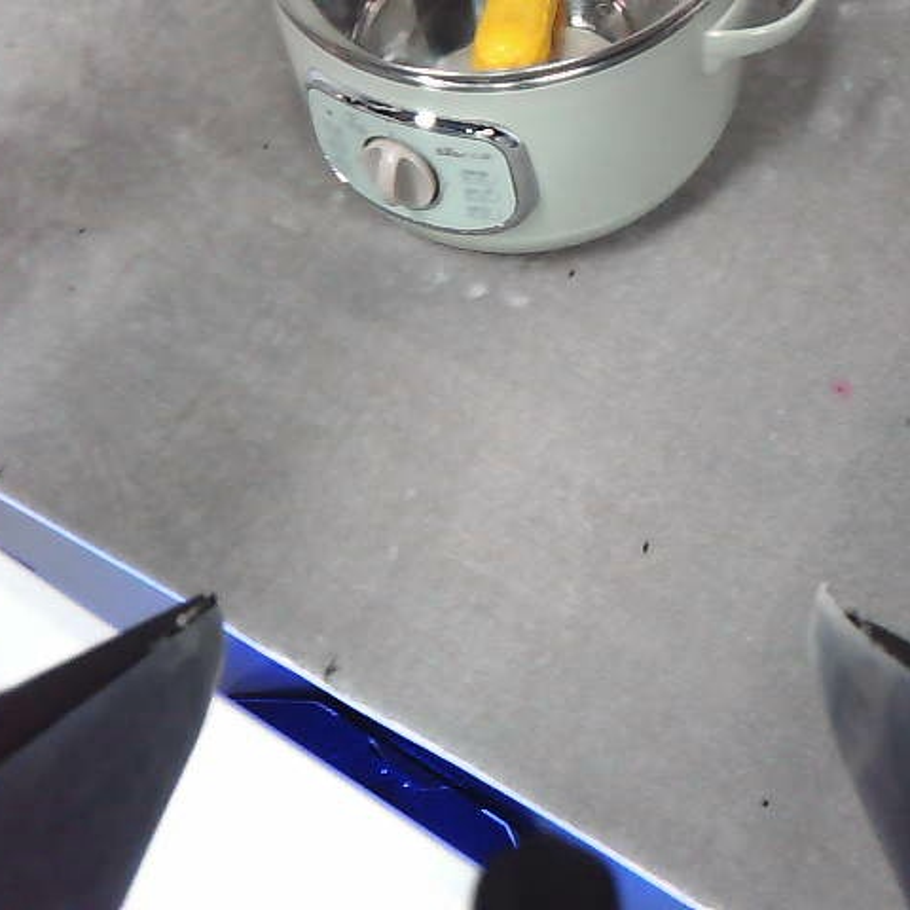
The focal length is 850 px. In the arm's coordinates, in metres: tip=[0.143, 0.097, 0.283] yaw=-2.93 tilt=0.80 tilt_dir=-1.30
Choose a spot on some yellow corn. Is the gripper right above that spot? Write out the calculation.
Yellow corn: at (512, 38)
Going straight down, the gripper lands at: (565, 766)
Gap right in the picture ~ -0.022 m
Gap up in the picture ~ 0.339 m
Picture right, in the arm's axes = (cos(yaw), sin(yaw)) = (cos(-2.93), sin(-2.93)) = (-0.978, -0.210)
Picture up, in the arm's axes = (-sin(yaw), cos(yaw)) = (0.210, -0.978)
Move = gap right * picture right + gap up * picture up = -0.022 * (-0.978, -0.210) + 0.339 * (0.210, -0.978) = (0.093, -0.327) m
Target = tip + move = (0.143, 0.097) + (0.093, -0.327) = (0.236, -0.230) m
Length of the move = sqrt(0.093**2 + (-0.327)**2) = 0.340 m
Lined up (within 0.02 m)? 0.340 >= 0.02, so no
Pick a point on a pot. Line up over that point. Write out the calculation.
Pot: at (546, 156)
Going straight down, the gripper lands at: (565, 766)
Gap right in the picture ~ -0.005 m
Gap up in the picture ~ 0.258 m
Picture right, in the arm's axes = (cos(yaw), sin(yaw)) = (cos(-2.93), sin(-2.93)) = (-0.978, -0.210)
Picture up, in the arm's axes = (-sin(yaw), cos(yaw)) = (0.210, -0.978)
Move = gap right * picture right + gap up * picture up = -0.005 * (-0.978, -0.210) + 0.258 * (0.210, -0.978) = (0.059, -0.251) m
Target = tip + move = (0.143, 0.097) + (0.059, -0.251) = (0.202, -0.154) m
Length of the move = sqrt(0.059**2 + (-0.251)**2) = 0.258 m
Lined up before moving (within 0.02 m)? 0.258 >= 0.02, so no
